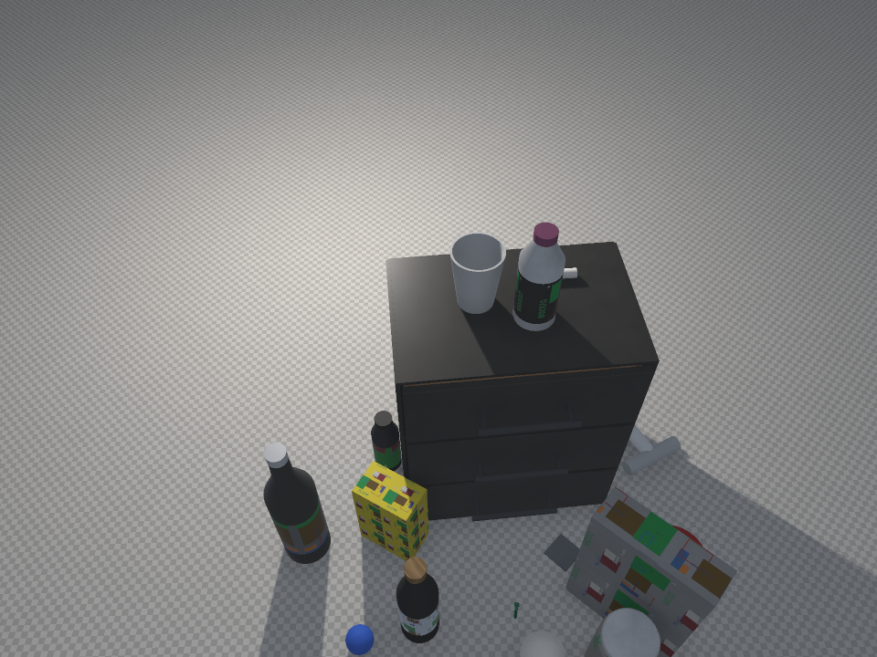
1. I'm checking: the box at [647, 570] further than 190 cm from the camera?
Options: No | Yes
No
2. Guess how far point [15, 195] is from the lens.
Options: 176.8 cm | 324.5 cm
176.8 cm
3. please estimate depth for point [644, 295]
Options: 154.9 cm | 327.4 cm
154.9 cm
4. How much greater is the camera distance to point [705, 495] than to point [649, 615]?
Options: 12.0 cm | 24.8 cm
24.8 cm
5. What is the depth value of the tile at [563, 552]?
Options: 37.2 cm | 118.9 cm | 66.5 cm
118.9 cm
